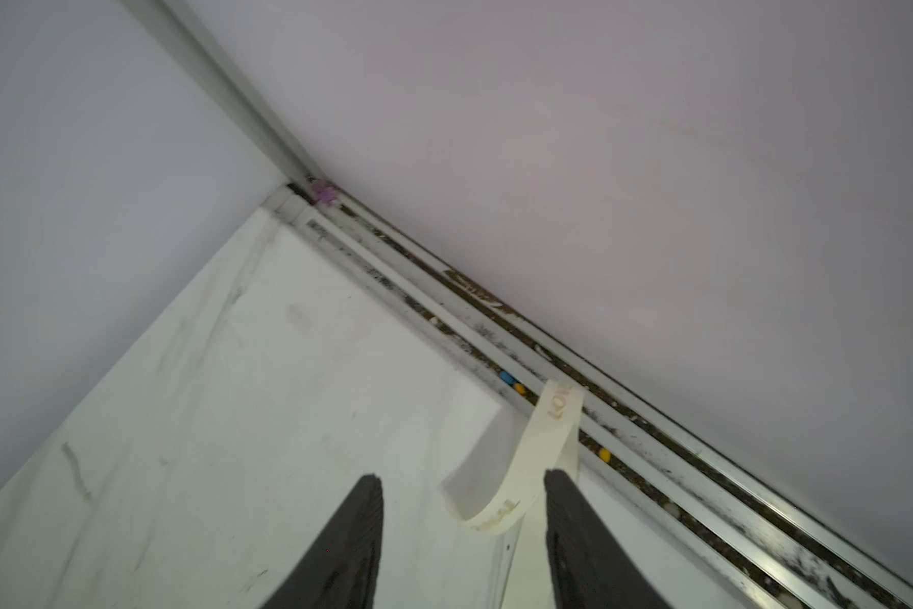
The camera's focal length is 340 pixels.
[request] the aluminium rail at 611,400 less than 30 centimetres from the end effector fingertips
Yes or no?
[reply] yes
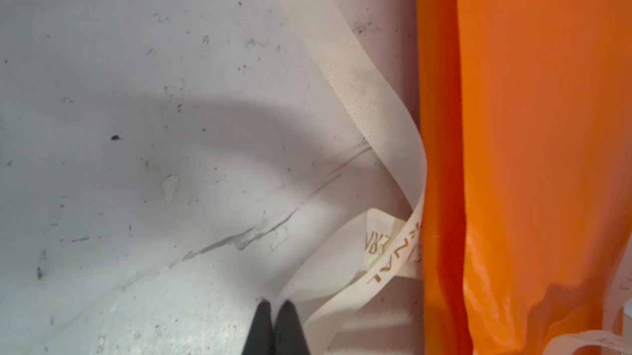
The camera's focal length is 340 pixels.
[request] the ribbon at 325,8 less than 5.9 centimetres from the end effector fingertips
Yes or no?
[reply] no
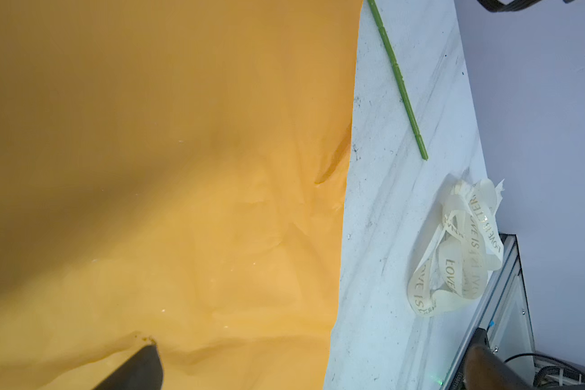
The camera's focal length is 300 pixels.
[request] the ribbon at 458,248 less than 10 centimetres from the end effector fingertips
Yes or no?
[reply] no
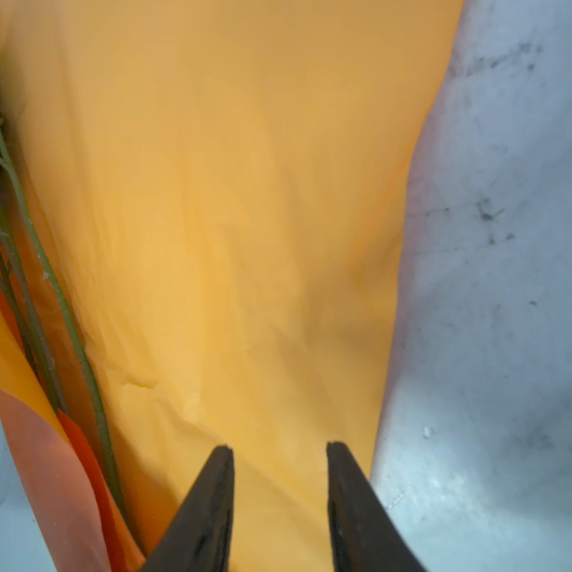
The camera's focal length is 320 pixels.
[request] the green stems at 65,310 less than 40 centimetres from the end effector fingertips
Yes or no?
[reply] yes
